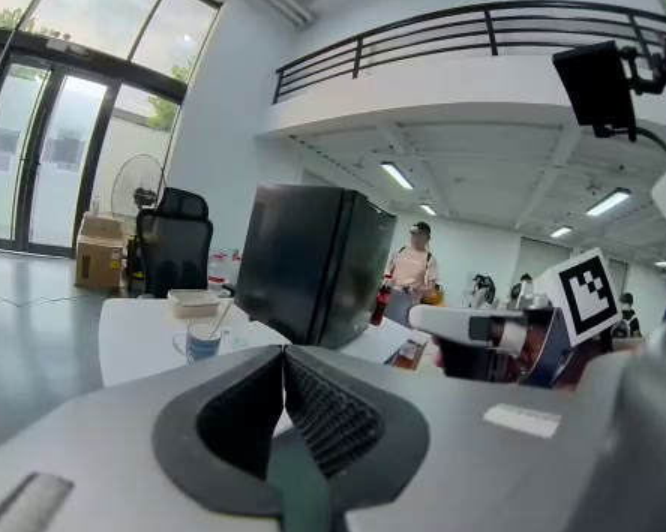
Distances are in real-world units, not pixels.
[INFO] Euclidean the spot at pixel column 353, row 144–the spot at pixel column 161, row 65: 314 cm
[INFO] more distant of the spot at pixel column 101, row 114 / the spot at pixel column 350, row 36: The spot at pixel column 350, row 36
[INFO] farther from lens, the spot at pixel column 234, row 62 or the spot at pixel column 161, row 65: The spot at pixel column 234, row 62
[INFO] more distant of the spot at pixel column 353, row 144 / the spot at pixel column 225, row 346: The spot at pixel column 353, row 144
[INFO] the spot at pixel column 101, row 114 to the spot at pixel column 350, row 36 dist: 346 cm
